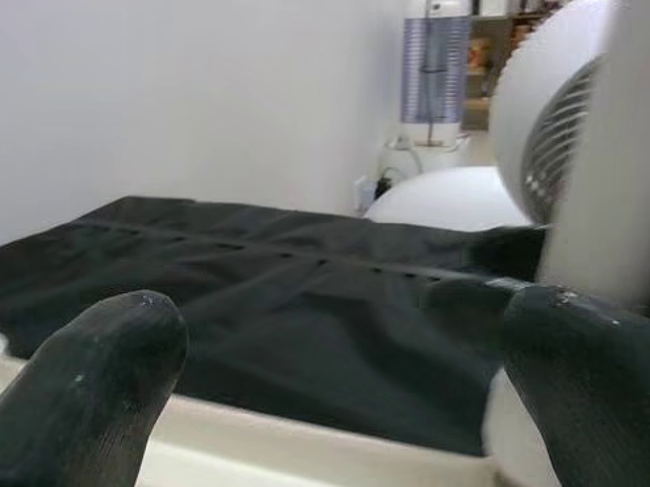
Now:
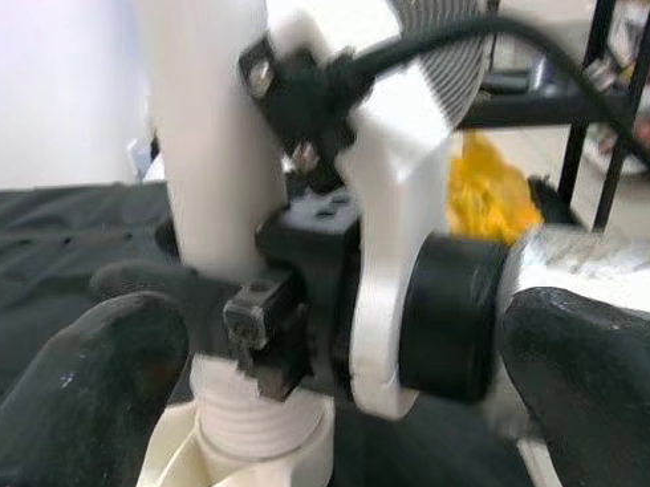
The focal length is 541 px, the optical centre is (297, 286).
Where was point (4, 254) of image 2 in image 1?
[270, 263]
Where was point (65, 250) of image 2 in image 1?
[320, 270]
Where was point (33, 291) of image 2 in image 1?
[294, 300]
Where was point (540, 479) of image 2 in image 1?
out of view
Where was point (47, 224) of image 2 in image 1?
[305, 244]
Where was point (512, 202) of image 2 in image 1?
out of view
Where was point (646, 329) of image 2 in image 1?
on the gripper
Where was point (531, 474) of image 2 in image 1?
out of view
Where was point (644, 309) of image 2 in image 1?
out of view
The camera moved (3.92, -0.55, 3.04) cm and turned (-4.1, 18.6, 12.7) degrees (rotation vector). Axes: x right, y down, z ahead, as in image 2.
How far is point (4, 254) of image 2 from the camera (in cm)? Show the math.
Same point in image 1: (270, 263)
Lens distortion: small
Without the rotation = (270, 263) rotated by (4.1, -18.6, -12.7) degrees = (76, 248)
Shift in x = 76 - 4 = 72 px
Pixels from centre = 76 - 297 = -221 px
Depth = (focal length · move right - pixels from centre · move ahead) / shift = (541 · 3.92 - (-221) · 3.04) / 72 = (2120.72 - (-671.84)) / 72 = 2792.56 / 72 = 38.8 cm
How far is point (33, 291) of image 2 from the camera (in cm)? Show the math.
Same point in image 1: (294, 300)
Lens distortion: small
Without the rotation = (294, 300) rotated by (4.1, -18.6, -12.7) degrees = (112, 282)
Shift in x = 112 - 33 = 79 px
Pixels from centre = 112 - 297 = -185 px
Depth = (focal length · move right - pixels from centre · move ahead) / shift = (541 · 3.92 - (-185) · 3.04) / 79 = (2120.72 - (-562.4)) / 79 = 2683.12 / 79 = 34.0 cm
